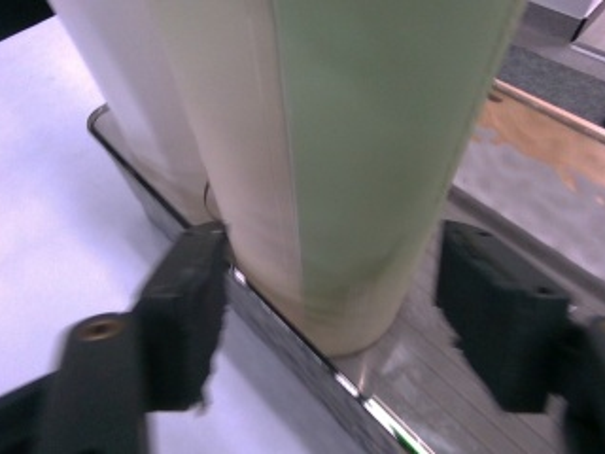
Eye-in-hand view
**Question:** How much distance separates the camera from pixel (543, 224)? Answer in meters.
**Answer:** 0.223

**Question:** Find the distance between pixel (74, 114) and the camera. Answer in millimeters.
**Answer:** 310

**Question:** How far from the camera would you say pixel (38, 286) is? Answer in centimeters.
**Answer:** 23.1

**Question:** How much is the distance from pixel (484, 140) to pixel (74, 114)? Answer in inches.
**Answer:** 11.4

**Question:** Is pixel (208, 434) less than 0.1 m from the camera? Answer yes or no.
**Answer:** No.

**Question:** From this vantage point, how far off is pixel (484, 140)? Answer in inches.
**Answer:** 8.6

